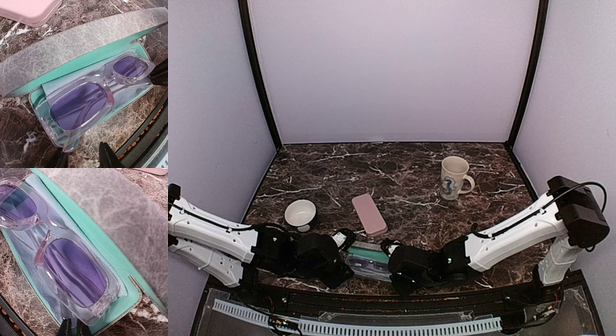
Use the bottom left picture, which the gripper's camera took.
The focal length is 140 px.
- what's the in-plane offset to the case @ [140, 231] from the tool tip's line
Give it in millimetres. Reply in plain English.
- The offset is 16 mm to the right and 80 mm up.
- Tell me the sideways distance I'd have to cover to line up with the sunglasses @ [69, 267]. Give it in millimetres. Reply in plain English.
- Probably 3 mm to the left.
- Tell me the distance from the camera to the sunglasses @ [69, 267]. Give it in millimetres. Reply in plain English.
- Roughly 88 mm.
